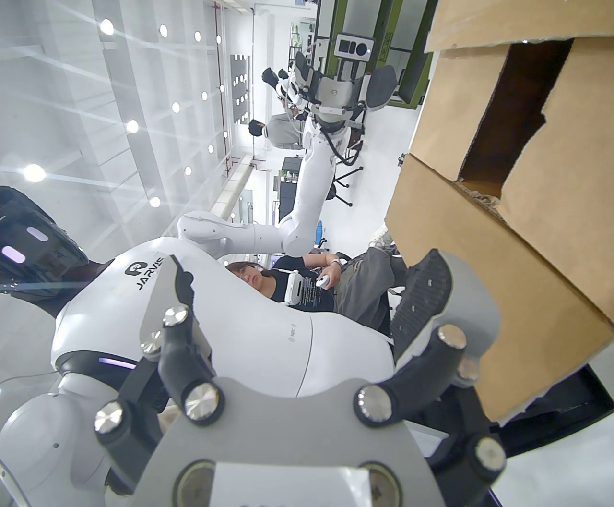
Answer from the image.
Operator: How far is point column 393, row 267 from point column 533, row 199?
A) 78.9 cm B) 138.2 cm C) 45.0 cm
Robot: A
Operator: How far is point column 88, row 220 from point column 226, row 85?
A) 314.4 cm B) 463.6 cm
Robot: B
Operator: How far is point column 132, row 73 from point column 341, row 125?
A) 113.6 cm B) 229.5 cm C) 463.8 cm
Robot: C
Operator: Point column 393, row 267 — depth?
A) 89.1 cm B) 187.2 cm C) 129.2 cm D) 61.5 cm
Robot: A
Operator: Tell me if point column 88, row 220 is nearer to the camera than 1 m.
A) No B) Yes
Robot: A
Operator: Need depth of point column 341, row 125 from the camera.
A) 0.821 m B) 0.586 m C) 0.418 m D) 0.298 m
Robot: C
